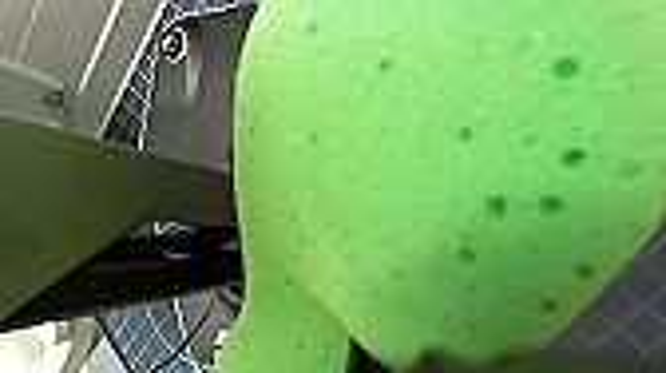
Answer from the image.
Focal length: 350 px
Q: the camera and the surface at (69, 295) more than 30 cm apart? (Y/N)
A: N
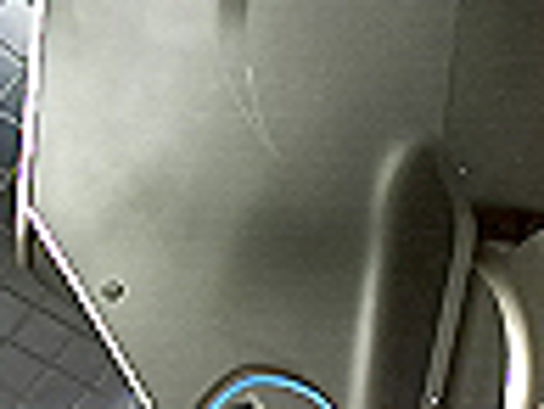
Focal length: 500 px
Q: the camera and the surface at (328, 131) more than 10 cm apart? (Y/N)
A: Y
